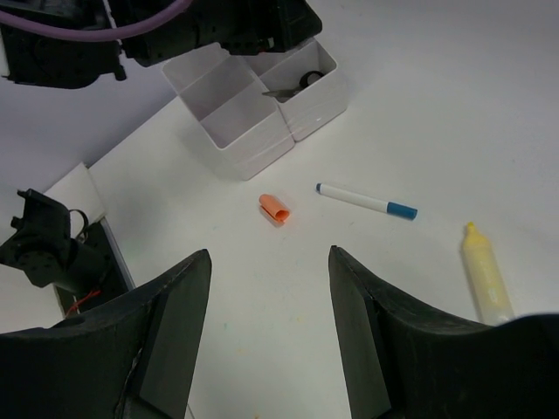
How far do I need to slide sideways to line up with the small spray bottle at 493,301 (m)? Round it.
right: 0.19 metres
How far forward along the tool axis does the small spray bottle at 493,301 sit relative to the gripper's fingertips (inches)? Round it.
2 inches
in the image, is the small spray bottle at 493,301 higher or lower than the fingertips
lower
